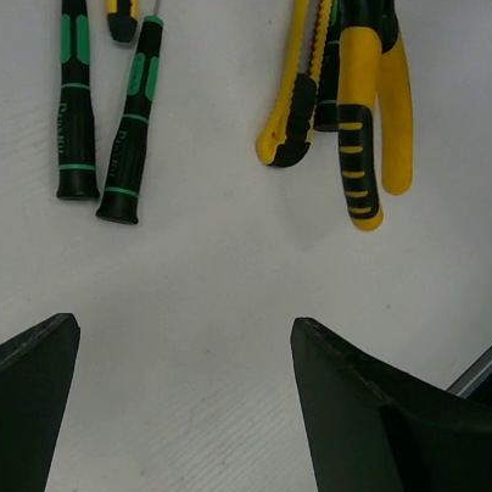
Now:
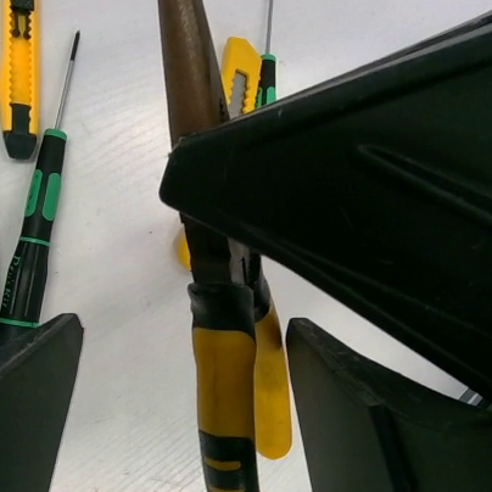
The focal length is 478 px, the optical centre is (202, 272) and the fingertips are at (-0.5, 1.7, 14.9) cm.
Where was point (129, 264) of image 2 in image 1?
[214, 153]
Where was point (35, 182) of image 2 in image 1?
[138, 64]
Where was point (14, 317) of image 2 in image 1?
[120, 185]
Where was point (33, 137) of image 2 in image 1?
[134, 21]
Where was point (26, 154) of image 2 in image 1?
[127, 37]
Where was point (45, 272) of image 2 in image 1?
[144, 151]
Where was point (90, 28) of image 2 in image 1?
out of view
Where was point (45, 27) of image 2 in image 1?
out of view
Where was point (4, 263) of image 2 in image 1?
[109, 138]
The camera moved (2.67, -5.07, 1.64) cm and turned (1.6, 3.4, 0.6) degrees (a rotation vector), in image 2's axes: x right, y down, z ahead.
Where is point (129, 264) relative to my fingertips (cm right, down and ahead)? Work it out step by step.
In image 1: (214, 153)
Lens distortion: small
Without the rotation = (214, 153) rotated by (-1.6, -3.4, -0.6) degrees = (184, 167)
Shift in y = 167 - 264 = -97 px
Pixels from centre = 167 - 272 = -105 px
Depth = (focal length · move down - pixels from centre · move ahead) / shift = (478 · (-5.07) - (-105) · 1.64) / (-97) = (-2423.46 - (-172.2)) / (-97) = -2251.26 / (-97) = 23.2 cm
Right of the camera = (x - centre x) · depth / focal length = (129 - 202) · 23.2 / 478 = -3.5 cm
Down from the camera = (y - centre y) · depth / focal length = (264 - 272) · 23.2 / 478 = -0.4 cm
Offset = (right, down, depth) - fingertips = (-3.5, -0.4, 23.2) - (-0.5, 1.7, 14.9) = (-3.0, -2.1, 8.3) cm
Between the fingers? no
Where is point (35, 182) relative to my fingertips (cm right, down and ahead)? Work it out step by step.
In image 1: (138, 64)
Lens distortion: small
Without the rotation = (138, 64) rotated by (-1.6, -3.4, -0.6) degrees = (108, 79)
Shift in y = 79 - 182 = -103 px
Pixels from centre = 79 - 272 = -193 px
Depth = (focal length · move down - pixels from centre · move ahead) / shift = (478 · (-5.07) - (-193) · 1.64) / (-103) = (-2423.46 - (-316.52)) / (-103) = -2106.94 / (-103) = 20.5 cm
Right of the camera = (x - centre x) · depth / focal length = (35 - 202) · 20.5 / 478 = -7.2 cm
Down from the camera = (y - centre y) · depth / focal length = (182 - 272) · 20.5 / 478 = -3.9 cm
Offset = (right, down, depth) - fingertips = (-7.2, -3.9, 20.5) - (-0.5, 1.7, 14.9) = (-6.7, -5.6, 5.6) cm
Between the fingers? no
